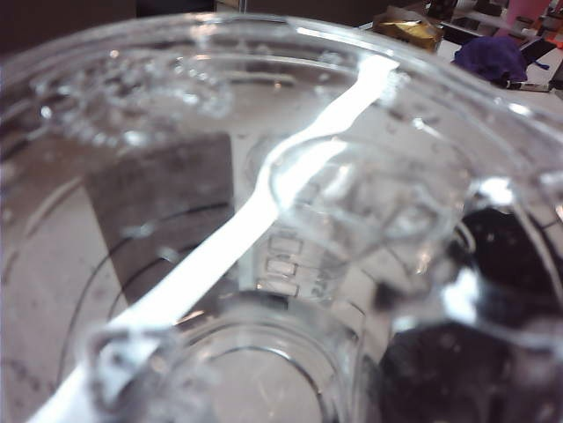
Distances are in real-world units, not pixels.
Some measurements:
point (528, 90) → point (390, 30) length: 32.2cm
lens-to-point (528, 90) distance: 85.5cm
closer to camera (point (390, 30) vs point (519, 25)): point (390, 30)
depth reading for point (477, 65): 83.3cm
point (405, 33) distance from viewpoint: 82.0cm
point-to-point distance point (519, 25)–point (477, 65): 55.3cm
